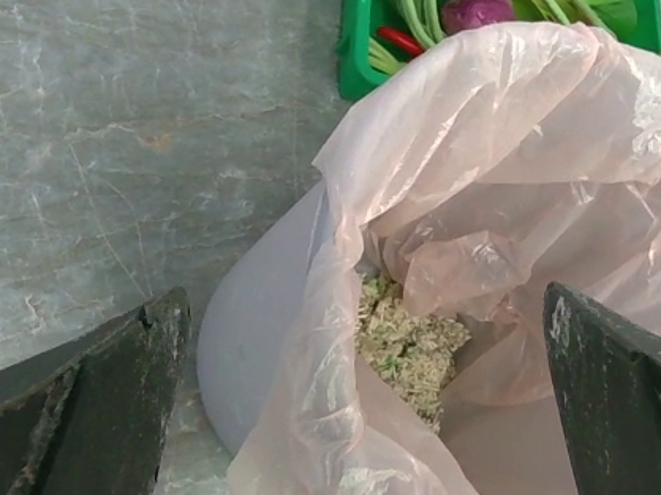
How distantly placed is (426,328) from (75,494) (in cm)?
38.3

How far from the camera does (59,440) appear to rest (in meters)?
0.09

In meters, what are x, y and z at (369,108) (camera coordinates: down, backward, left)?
(-0.046, -0.203, -0.013)

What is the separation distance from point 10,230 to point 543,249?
326 millimetres

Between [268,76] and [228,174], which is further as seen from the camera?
[268,76]

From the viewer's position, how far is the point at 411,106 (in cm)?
20.9

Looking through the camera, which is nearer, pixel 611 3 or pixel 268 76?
pixel 268 76

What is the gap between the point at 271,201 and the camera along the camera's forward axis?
0.48 m

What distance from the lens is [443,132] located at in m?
0.21

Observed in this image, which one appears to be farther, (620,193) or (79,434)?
(620,193)

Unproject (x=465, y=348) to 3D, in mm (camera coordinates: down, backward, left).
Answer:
(77, -469, -103)

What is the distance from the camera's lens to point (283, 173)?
48.6 centimetres

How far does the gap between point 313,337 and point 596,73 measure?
176 mm

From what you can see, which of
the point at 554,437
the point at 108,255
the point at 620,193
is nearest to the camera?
the point at 620,193

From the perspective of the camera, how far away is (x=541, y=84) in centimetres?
25.6

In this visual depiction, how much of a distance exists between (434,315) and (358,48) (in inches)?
8.25

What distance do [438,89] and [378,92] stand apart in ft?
0.08

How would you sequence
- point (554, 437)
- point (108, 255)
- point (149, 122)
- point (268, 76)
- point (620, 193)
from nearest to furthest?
1. point (620, 193)
2. point (554, 437)
3. point (108, 255)
4. point (149, 122)
5. point (268, 76)

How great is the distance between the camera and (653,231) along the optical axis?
30.0 cm

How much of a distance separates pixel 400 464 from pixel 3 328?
0.30 m

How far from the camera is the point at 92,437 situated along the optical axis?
103 mm

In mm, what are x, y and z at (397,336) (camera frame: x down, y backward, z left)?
(65, -457, -50)

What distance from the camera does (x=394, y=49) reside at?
52.4cm
